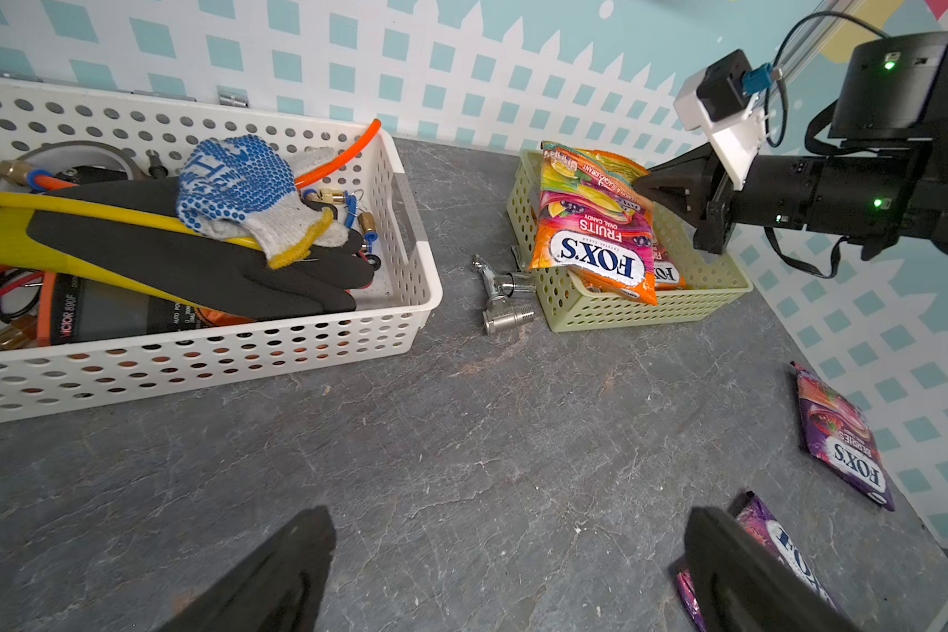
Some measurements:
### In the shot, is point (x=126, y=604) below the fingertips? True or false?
True

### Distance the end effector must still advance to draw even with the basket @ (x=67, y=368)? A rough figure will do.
Approx. 109 millimetres

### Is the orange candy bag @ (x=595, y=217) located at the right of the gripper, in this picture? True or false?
True

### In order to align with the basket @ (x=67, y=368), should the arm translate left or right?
Left

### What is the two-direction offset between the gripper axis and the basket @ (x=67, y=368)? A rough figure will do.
239 millimetres left, 25 millimetres down

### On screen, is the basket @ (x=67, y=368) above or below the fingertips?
Above

